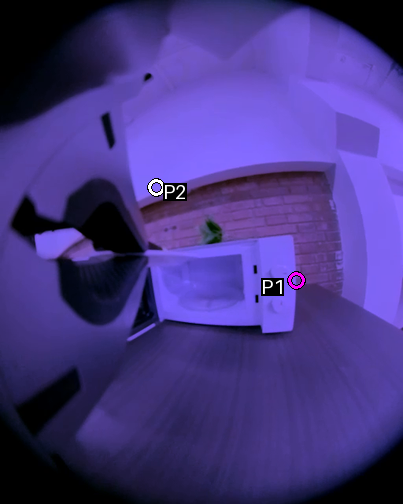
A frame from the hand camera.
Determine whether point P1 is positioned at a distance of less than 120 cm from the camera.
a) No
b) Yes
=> b)
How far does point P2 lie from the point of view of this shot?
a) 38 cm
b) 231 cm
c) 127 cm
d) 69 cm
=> d)
